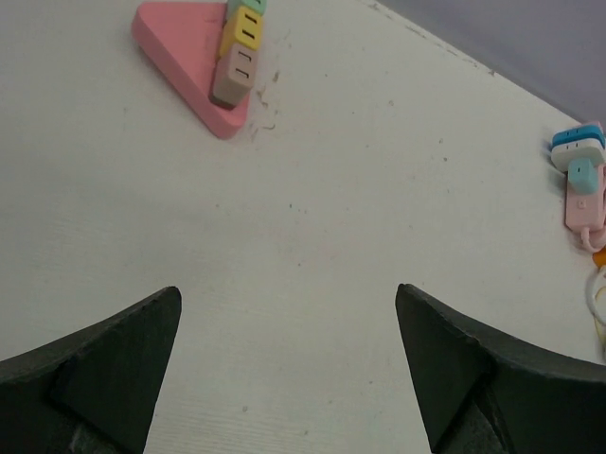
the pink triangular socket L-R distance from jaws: left by 0.111 m
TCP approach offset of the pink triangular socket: 0.279 m
